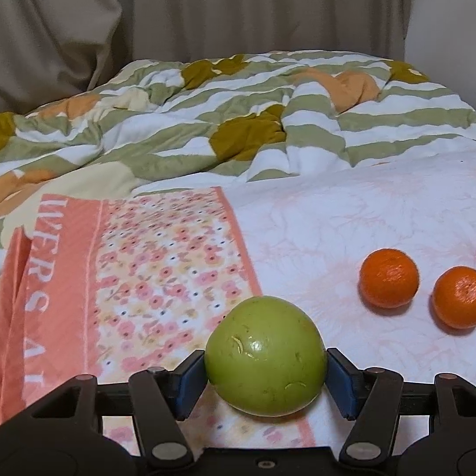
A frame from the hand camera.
(1) Which is closer: the striped quilt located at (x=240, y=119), the green apple located at (x=265, y=353)?
(A) the striped quilt
(B) the green apple
Solution: (B)
(2) How wide is the green apple located at (x=265, y=353) from the gripper's point of view?
(A) 9 cm
(B) 5 cm
(C) 17 cm
Solution: (B)
(3) What is the true 3D distance from the striped quilt located at (x=240, y=119) to the green apple located at (x=265, y=353)?
(A) 66 cm
(B) 31 cm
(C) 141 cm
Solution: (A)
